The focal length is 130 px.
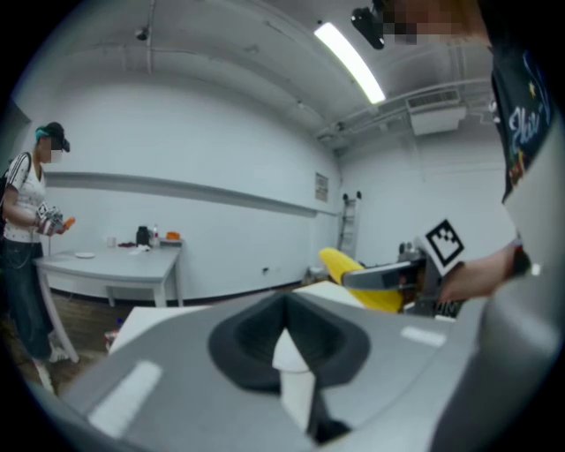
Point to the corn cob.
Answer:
[336,263]

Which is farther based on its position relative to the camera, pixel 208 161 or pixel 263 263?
pixel 263 263

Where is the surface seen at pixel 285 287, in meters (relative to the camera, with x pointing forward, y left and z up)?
(2.220, -0.025, -1.103)

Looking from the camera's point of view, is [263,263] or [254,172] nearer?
[254,172]

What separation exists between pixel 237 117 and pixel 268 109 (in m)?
0.650

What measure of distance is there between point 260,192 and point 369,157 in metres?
2.502

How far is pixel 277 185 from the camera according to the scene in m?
1.991

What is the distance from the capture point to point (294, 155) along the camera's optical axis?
217.6 centimetres

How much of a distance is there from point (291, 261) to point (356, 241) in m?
1.443

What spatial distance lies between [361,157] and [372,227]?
160.0 centimetres

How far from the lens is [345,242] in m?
2.778

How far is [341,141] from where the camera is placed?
2.616 m

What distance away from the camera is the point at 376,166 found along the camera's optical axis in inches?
91.98

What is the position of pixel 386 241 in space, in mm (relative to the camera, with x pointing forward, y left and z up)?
(2145, -1920, -312)

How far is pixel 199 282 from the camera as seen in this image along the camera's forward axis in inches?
56.46

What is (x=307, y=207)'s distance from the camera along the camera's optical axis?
2394mm

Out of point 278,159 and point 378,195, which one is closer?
point 278,159

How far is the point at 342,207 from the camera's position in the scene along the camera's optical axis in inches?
114.77
